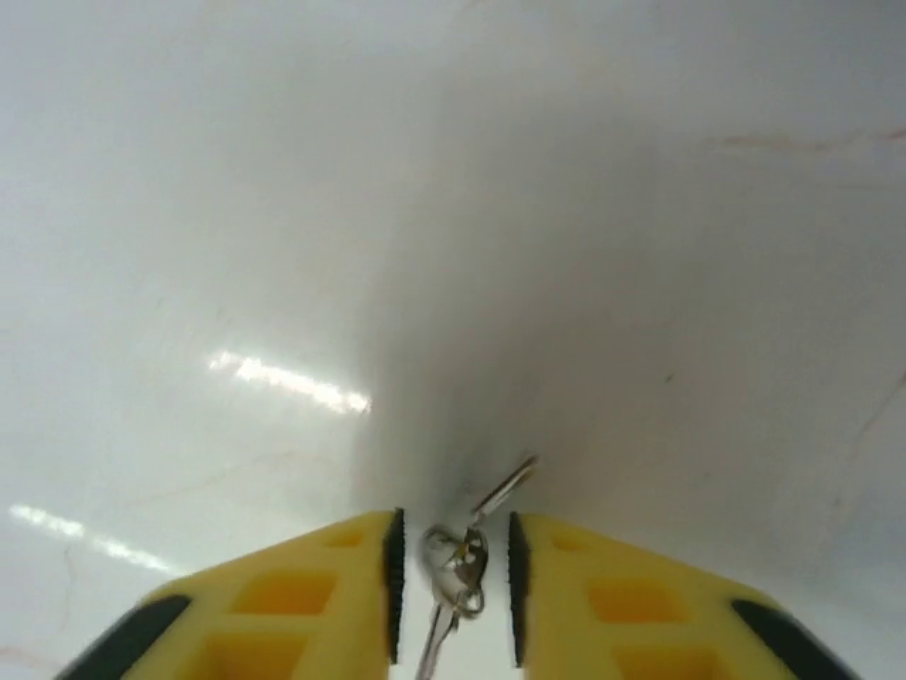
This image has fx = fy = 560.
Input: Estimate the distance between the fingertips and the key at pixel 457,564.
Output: 1.2 cm
